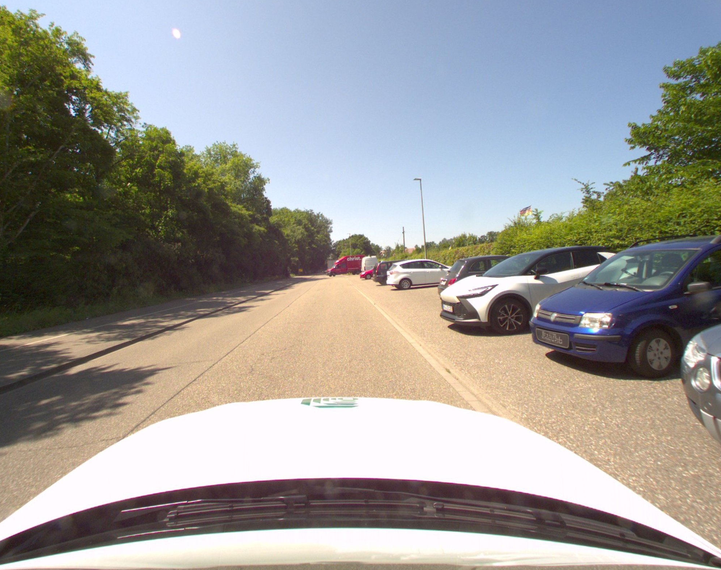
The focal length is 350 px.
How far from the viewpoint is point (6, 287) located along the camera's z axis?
1114 centimetres

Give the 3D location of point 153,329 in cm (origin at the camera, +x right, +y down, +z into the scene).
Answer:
(-604, 127, 970)

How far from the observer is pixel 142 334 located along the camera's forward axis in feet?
29.6

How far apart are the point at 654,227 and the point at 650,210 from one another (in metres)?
0.95

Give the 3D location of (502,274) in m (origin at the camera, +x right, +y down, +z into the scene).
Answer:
(2.87, -0.22, 7.62)

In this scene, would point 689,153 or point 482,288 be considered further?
point 689,153

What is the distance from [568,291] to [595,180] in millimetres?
9820

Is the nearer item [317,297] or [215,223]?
[317,297]

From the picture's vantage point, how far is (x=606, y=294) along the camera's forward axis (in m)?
4.85

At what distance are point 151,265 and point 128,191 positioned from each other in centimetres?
832

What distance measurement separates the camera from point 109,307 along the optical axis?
45.4ft

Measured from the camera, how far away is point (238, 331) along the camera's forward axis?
8.79 metres

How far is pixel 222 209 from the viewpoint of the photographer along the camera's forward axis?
35645mm

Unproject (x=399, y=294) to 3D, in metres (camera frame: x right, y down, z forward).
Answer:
(1.71, 0.41, 16.71)

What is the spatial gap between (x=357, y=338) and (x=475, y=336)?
7.56ft

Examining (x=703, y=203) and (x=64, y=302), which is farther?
(x=64, y=302)

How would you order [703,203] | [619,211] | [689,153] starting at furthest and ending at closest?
[689,153], [619,211], [703,203]

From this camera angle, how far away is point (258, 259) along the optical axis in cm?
4596

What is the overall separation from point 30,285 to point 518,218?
69.0 ft

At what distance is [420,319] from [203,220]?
2144cm

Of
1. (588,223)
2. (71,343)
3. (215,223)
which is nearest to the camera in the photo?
(71,343)

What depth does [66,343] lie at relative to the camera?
792 centimetres

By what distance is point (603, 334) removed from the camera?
448 centimetres
